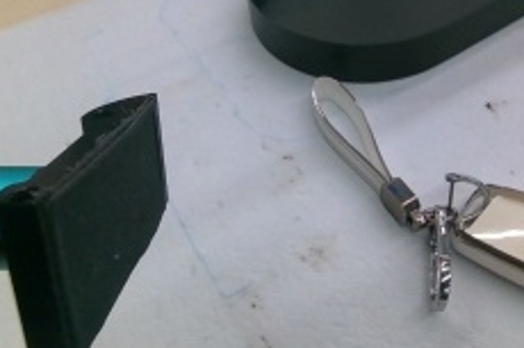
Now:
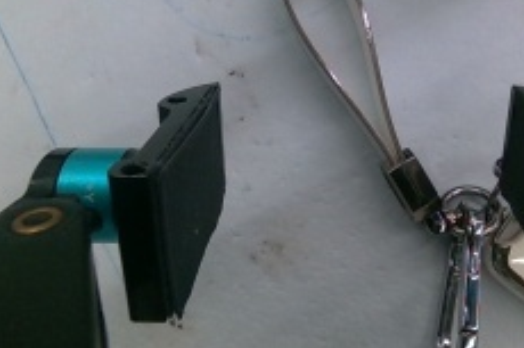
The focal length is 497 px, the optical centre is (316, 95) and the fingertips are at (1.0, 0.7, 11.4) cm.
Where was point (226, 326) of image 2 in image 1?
[286, 303]
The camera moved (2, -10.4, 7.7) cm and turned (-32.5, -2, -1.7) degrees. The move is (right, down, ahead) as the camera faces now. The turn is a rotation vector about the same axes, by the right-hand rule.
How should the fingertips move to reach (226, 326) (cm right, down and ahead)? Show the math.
Match in image 1: (286, 303)
Lens distortion: small
With the camera's turn undone = (286, 303) rotated by (32.5, 2, 1.7) degrees = (304, 9)
Disparity in y = 9 - 326 = -317 px
Pixels from centre = 9 - 95 = -86 px
Depth = (focal length · move down - pixels from centre · move ahead) / disparity = (497 · (-10.4) - (-86) · 7.7) / (-317) = (-5168.8 - (-662.2)) / (-317) = -4506.6 / (-317) = 14.2 cm
Right of the camera = (x - centre x) · depth / focal length = (226 - 316) · 14.2 / 497 = -2.6 cm
Down from the camera = (y - centre y) · depth / focal length = (326 - 95) · 14.2 / 497 = 6.6 cm
Offset = (right, down, depth) - fingertips = (-2.6, 6.6, 14.2) - (1.0, 0.7, 11.4) = (-3.6, 5.9, 2.8) cm
Between the fingers? no
